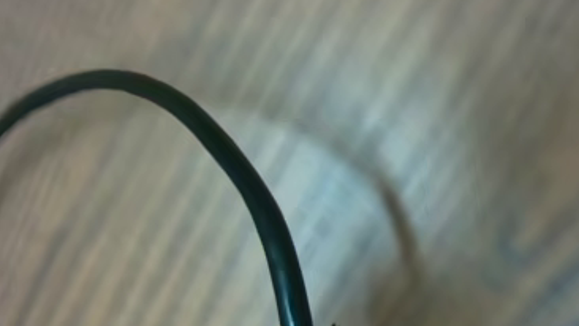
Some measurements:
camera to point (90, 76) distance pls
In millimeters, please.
168mm
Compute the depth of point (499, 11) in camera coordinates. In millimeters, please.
130mm
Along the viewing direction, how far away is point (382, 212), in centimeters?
14.0cm
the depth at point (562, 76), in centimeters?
12.5cm
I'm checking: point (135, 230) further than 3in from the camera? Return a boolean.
True
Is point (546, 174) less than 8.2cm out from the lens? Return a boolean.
False
